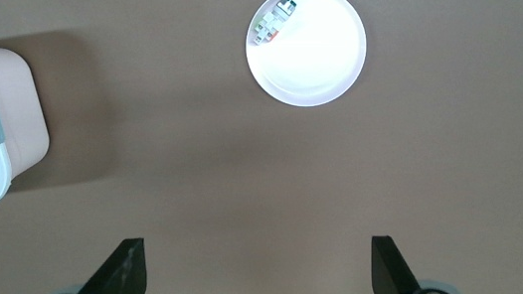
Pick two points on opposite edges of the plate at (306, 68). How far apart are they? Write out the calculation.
Actual size ~ 18.3 cm
Edges: (246, 45), (365, 45)
Size in pixels = 365 - 246 = 119 px
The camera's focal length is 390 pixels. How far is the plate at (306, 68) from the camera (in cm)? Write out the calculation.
Depth = focal length * actual size / size in pixels = 390 * 18.3 / 119 = 60.0 cm
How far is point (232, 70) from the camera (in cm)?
61.7
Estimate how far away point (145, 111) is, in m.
0.634
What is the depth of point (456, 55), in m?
0.599
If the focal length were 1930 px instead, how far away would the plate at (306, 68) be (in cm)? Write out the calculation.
Depth = focal length * actual size / size in pixels = 1930 * 18.3 / 119 = 296.8 cm
